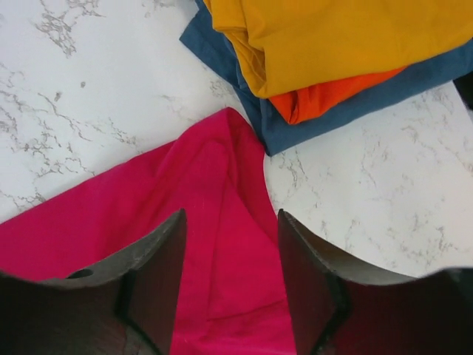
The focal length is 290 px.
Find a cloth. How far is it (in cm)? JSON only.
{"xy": [293, 46], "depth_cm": 21.0}
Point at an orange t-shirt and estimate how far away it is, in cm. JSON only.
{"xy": [301, 105], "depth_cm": 24.4}
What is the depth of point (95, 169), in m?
0.28
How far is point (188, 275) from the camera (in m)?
0.27
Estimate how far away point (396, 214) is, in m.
0.29
